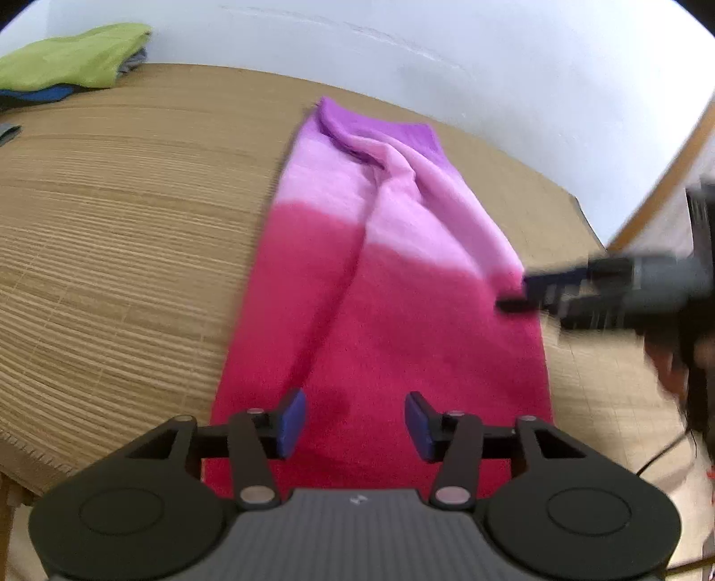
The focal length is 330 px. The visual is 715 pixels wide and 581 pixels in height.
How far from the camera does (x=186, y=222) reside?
0.264 metres

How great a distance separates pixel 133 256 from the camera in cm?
22.3

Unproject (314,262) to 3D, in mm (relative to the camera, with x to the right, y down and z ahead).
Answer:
(-36, -35, 270)

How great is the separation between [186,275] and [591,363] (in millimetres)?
456

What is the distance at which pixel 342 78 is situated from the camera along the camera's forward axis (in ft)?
2.186

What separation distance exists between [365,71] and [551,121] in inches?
20.32

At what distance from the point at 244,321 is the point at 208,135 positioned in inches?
11.99

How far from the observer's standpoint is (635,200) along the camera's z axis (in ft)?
2.771

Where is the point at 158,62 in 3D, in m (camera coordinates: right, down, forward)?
(-0.508, -0.614, 0.557)

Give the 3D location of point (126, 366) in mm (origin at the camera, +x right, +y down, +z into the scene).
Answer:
(-149, 39, 174)

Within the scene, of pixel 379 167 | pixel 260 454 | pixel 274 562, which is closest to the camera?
pixel 274 562

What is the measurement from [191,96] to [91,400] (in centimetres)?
52.2

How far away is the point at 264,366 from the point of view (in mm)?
200

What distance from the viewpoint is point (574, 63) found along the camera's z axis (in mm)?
551

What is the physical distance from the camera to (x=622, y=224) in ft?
3.045

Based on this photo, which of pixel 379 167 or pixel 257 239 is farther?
pixel 379 167

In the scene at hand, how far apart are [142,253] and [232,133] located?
251 millimetres

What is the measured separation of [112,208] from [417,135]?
47.4 cm

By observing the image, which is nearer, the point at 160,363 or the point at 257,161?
the point at 160,363

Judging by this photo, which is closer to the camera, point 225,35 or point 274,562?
point 274,562

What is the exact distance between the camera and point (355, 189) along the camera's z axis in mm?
352

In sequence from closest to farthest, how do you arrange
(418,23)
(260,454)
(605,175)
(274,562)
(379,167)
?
(274,562) < (260,454) < (379,167) < (418,23) < (605,175)

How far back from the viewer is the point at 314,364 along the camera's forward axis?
21.4 cm
